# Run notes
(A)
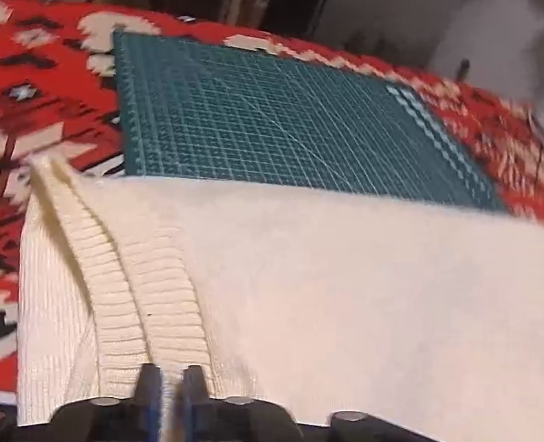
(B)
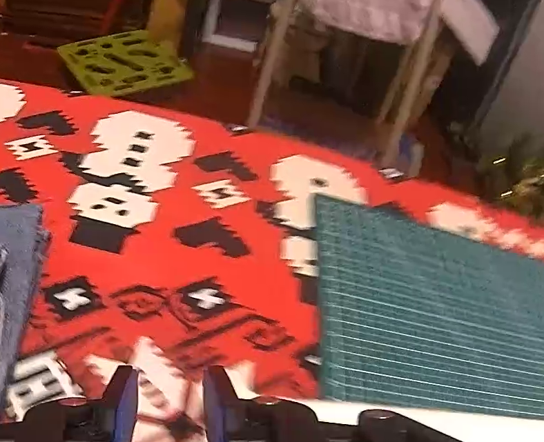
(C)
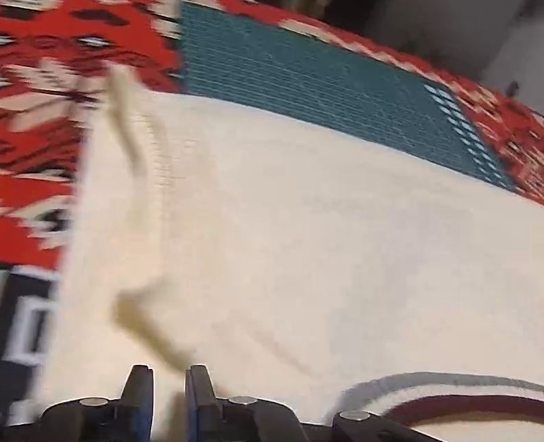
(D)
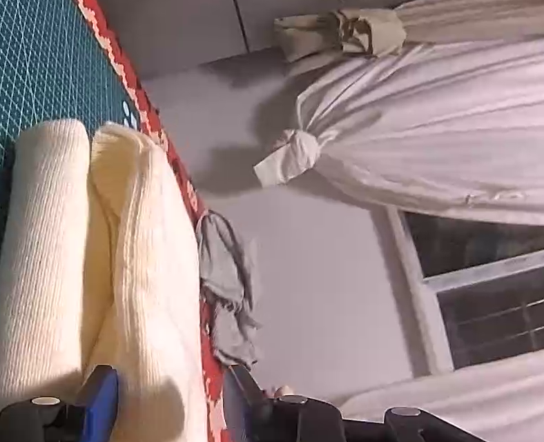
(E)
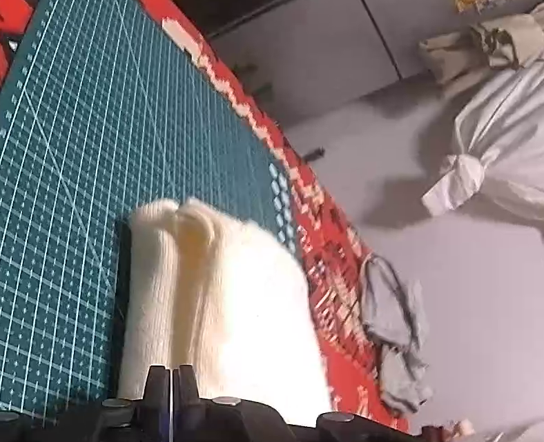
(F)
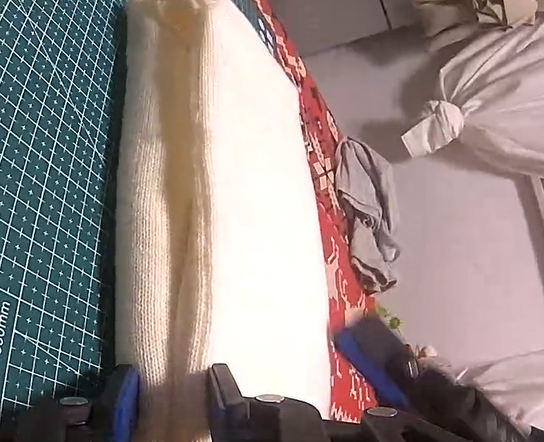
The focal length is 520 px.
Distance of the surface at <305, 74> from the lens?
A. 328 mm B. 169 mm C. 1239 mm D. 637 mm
D. 637 mm
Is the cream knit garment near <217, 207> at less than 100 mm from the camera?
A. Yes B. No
B. No
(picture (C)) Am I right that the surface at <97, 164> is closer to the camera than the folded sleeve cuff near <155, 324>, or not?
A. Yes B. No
B. No
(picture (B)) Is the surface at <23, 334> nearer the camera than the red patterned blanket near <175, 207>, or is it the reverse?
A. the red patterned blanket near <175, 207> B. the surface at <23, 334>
B. the surface at <23, 334>
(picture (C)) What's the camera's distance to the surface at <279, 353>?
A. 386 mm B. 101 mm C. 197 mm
C. 197 mm
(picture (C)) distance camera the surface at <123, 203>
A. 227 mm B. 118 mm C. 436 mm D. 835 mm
A. 227 mm
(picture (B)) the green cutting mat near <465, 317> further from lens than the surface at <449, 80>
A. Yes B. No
B. No
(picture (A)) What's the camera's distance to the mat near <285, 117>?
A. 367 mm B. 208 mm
A. 367 mm
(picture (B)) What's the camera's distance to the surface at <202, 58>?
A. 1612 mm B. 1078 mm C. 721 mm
A. 1612 mm
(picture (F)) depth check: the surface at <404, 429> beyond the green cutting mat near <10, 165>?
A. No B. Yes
A. No
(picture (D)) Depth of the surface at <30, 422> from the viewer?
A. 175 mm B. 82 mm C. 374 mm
B. 82 mm
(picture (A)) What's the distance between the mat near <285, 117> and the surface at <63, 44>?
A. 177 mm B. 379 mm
A. 177 mm
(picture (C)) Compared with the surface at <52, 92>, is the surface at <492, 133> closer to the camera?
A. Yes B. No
B. No
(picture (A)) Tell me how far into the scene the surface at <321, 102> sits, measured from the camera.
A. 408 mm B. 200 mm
A. 408 mm
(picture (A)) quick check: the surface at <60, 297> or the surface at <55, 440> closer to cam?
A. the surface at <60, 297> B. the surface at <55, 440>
B. the surface at <55, 440>
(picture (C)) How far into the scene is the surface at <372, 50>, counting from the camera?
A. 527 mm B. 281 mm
A. 527 mm
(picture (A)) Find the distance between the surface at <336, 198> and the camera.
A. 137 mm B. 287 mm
B. 287 mm
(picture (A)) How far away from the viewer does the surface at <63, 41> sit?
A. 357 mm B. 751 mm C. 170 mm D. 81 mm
A. 357 mm
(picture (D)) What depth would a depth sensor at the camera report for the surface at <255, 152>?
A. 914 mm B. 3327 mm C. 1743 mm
C. 1743 mm
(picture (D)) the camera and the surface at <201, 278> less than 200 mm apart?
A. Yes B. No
B. No
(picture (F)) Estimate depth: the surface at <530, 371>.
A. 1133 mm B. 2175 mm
A. 1133 mm
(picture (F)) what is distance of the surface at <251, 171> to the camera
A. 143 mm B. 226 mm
B. 226 mm
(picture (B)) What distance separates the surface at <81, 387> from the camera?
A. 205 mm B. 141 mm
A. 205 mm
